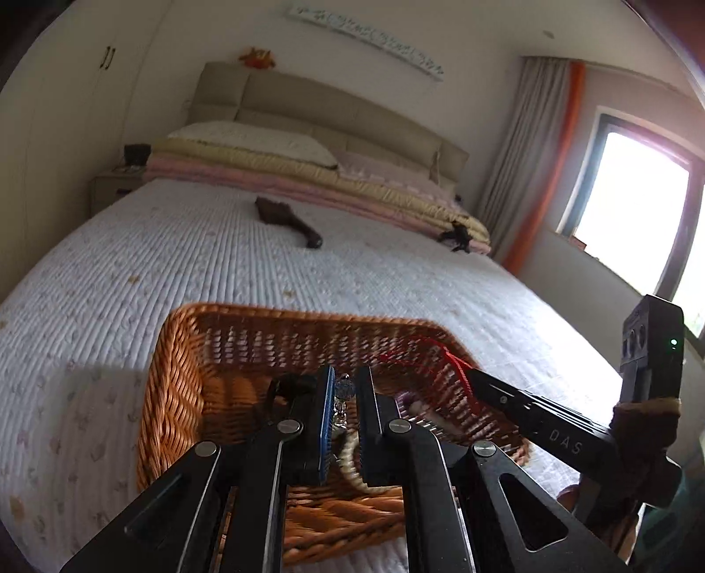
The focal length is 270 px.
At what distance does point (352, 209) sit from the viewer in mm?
1060

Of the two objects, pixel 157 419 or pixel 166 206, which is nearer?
pixel 157 419

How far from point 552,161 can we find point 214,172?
219.6cm

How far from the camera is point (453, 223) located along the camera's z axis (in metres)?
1.213

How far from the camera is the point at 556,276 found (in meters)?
1.514

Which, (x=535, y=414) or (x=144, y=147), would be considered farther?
(x=144, y=147)

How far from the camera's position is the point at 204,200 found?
63.4 centimetres

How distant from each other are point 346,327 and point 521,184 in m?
2.200

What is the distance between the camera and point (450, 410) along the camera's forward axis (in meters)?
0.256

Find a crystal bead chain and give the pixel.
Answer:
(343, 397)

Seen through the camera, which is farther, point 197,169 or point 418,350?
point 197,169

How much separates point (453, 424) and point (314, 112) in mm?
1609

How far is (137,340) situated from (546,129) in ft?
8.406

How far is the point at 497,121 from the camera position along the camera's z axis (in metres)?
1.686

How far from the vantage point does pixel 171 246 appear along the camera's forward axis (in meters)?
0.379

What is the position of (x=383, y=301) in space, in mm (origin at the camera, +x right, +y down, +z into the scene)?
(62, 0, 466)

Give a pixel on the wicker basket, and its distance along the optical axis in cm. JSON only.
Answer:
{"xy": [176, 388], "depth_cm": 14.5}

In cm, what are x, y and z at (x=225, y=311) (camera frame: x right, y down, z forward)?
(-9.9, 0.8, 20.7)

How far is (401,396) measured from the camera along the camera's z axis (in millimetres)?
242
